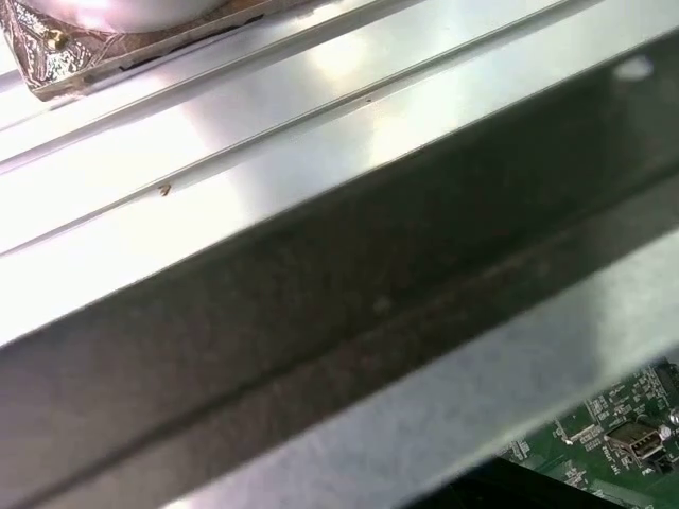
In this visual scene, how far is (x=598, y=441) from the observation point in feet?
0.587

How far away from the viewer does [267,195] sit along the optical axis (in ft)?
0.642

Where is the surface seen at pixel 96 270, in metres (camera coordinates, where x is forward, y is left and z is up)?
(0.187, 0.109, -0.005)

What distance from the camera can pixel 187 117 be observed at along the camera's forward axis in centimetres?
20.4

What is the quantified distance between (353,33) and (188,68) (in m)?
0.085

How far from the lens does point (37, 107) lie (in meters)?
0.198

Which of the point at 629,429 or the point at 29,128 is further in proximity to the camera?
the point at 29,128

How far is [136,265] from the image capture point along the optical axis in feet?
0.616

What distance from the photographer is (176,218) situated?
0.638ft

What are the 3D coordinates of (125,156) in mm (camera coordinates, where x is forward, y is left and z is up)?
(199, 102, 49)

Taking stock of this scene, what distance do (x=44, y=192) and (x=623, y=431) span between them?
0.917 ft

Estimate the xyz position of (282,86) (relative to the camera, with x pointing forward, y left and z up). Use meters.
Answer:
(0.209, 0.028, 0.086)

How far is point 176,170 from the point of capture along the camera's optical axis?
201mm

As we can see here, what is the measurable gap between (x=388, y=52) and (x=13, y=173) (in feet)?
0.622

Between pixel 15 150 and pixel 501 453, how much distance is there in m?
0.256

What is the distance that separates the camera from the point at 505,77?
0.681 feet

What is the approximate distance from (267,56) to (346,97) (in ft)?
0.150

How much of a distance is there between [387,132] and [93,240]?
0.146 m

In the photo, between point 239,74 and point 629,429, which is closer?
point 629,429

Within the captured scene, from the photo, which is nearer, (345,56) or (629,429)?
(629,429)

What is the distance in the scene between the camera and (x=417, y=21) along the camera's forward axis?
0.706 feet
